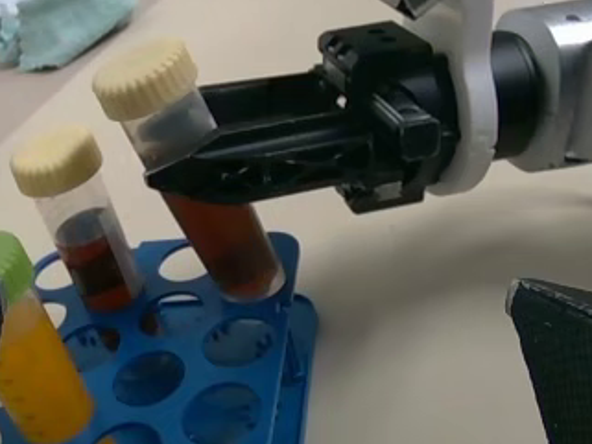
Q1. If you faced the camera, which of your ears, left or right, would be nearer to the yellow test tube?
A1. right

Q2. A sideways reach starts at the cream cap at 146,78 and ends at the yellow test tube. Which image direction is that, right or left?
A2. left

